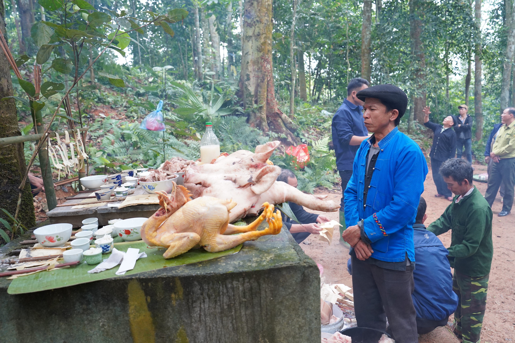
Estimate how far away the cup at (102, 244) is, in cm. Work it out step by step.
Edges: (105, 234), (105, 253)
Real span: about 6.3 cm
Apparent span = 253 - 234 = 19 px
Focal length: about 400 px
Depth = focal length * real span / apparent span = 400 * 6.3 / 19 = 132.6 cm
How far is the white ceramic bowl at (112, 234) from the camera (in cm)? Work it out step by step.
Edges: (97, 230), (117, 235)
Real span: about 7.3 cm
Apparent span = sqrt((117 - 97)^2 + (235 - 230)^2) = 21 px
Depth = focal length * real span / apparent span = 400 * 7.3 / 21 = 139.0 cm
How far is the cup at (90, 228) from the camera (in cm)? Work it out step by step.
Edges: (81, 226), (97, 229)
Real span: about 6.0 cm
Apparent span = sqrt((97 - 81)^2 + (229 - 226)^2) = 16 px
Depth = focal length * real span / apparent span = 400 * 6.0 / 16 = 150.0 cm
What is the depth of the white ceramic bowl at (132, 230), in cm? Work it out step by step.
Edges: (113, 224), (147, 219)
Real span: about 12.1 cm
Apparent span = sqrt((147 - 113)^2 + (224 - 219)^2) = 34 px
Depth = focal length * real span / apparent span = 400 * 12.1 / 34 = 142.4 cm
